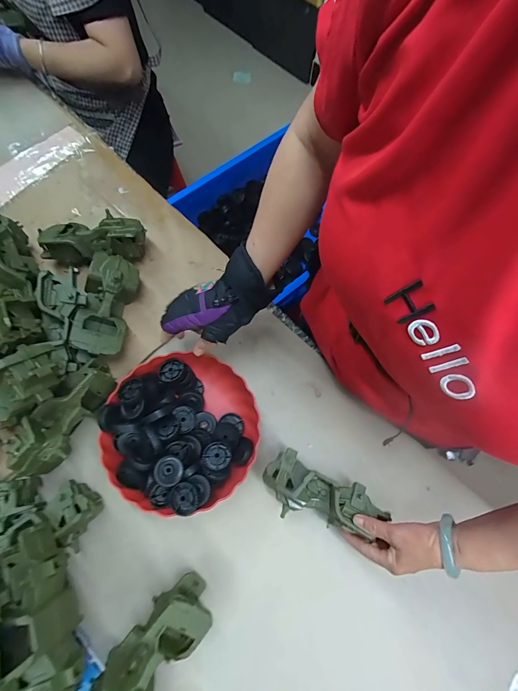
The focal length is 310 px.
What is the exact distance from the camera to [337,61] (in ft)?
0.69

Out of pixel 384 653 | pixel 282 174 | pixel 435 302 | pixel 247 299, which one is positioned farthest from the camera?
pixel 384 653

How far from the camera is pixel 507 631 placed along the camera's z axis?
0.49 metres

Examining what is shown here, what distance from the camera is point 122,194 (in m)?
0.66

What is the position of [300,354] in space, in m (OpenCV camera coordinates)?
(0.077, 0.016, 0.585)

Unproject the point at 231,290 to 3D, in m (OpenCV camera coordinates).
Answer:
(-0.038, -0.076, 0.432)

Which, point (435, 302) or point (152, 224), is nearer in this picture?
point (435, 302)

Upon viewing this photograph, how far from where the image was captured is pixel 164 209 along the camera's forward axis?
2.174ft

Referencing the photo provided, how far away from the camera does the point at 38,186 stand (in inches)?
25.81

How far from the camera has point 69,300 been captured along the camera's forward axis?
0.50 m

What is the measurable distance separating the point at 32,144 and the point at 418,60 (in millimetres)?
874

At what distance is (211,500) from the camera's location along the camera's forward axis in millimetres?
464

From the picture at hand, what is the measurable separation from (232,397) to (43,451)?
0.945ft

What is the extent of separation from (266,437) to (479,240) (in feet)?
1.46

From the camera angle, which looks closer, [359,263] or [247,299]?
[359,263]

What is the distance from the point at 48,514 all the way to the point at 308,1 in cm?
241.4

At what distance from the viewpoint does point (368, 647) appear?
509 mm

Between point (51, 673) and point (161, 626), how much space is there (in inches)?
4.68

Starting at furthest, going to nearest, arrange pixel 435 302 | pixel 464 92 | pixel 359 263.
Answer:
pixel 359 263 → pixel 435 302 → pixel 464 92

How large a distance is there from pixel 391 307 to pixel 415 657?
2.024ft

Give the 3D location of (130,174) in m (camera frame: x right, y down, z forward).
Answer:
(-0.282, -0.376, 0.687)

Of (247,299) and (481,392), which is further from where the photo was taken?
(247,299)

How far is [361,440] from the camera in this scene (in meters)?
0.55
